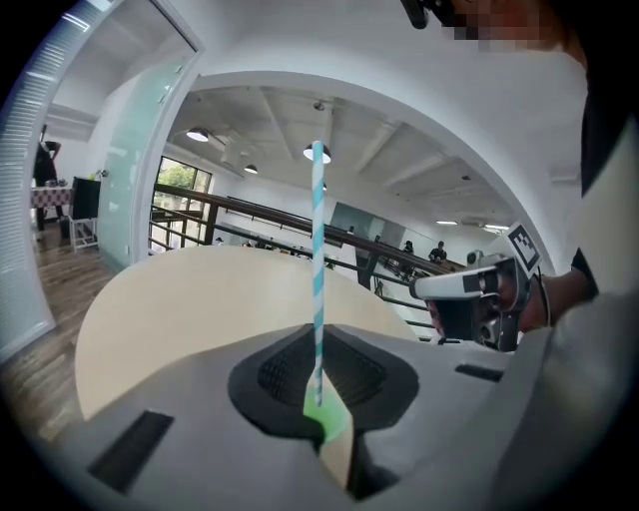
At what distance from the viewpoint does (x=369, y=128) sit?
9.940 ft

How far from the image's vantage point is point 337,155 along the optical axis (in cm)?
489.9

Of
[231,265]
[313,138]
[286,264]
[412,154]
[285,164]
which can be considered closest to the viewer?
[231,265]

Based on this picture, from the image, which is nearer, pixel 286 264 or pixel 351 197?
pixel 286 264

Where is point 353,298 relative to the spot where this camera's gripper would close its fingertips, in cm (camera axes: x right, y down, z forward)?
(14.4, 14.8, 52.3)

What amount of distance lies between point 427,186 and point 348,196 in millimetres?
3178

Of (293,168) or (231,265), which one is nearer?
(231,265)

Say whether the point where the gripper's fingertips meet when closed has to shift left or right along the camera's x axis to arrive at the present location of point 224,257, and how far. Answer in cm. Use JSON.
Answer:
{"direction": "left", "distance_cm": 42.4}

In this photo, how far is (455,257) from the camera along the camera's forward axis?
5.446 meters

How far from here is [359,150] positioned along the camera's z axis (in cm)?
420.7

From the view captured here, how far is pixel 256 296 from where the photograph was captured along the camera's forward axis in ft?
1.421

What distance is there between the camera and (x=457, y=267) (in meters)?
5.151

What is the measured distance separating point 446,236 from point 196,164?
10.834 meters

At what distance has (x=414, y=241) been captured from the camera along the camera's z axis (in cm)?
676.1

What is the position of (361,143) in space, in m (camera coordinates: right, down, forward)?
(1.273, -3.279, 3.813)

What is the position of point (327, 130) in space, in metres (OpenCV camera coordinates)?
(0.223, -3.116, 3.187)

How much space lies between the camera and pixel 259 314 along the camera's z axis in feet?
1.193

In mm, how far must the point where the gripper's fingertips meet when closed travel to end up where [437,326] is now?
171

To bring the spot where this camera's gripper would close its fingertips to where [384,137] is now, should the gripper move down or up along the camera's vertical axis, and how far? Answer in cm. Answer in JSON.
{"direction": "up", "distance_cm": 293.1}

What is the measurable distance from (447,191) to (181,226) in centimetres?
941.3

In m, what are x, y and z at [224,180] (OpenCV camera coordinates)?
(-4.024, -3.093, 5.394)

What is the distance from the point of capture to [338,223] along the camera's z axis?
6.802 meters

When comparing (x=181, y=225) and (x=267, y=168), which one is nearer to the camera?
(x=181, y=225)

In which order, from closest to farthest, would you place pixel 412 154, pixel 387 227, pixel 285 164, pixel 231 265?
pixel 231 265 < pixel 412 154 < pixel 285 164 < pixel 387 227

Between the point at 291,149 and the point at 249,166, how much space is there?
5.466ft

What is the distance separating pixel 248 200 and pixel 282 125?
3.731 metres

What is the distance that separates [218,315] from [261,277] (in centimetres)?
26.2
